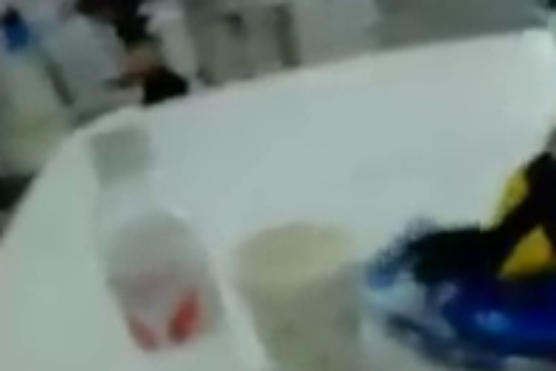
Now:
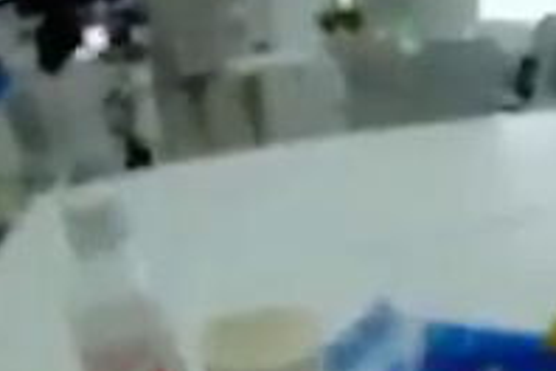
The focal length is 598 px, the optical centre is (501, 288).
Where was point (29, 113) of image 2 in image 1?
[55, 61]
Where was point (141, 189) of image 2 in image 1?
[168, 118]
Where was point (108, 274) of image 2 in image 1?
[135, 199]
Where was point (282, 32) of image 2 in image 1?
out of view
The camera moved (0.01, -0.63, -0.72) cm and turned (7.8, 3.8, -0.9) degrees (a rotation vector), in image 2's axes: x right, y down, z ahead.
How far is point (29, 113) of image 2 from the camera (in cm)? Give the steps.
Same point in image 1: (55, 61)
Lens distortion: too large to triangulate
Depth by eye ≈ 193.4 cm
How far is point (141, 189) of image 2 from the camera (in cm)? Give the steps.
Same point in image 1: (168, 118)
Lens distortion: too large to triangulate
Depth by eye ≈ 86.4 cm
